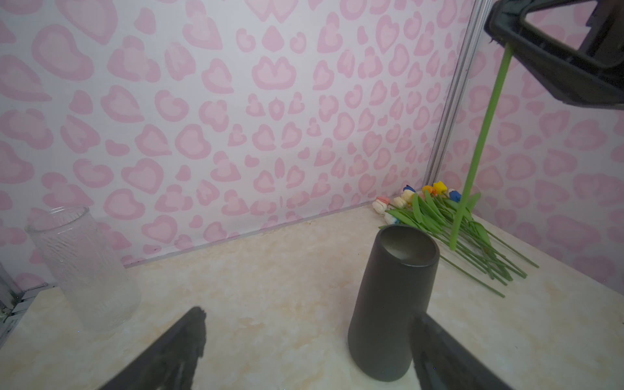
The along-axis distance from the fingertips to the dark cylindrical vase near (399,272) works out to 4.5 in.
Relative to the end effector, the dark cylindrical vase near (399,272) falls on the right.
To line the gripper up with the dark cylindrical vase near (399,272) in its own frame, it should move 4.2 in right and 3.5 in down.
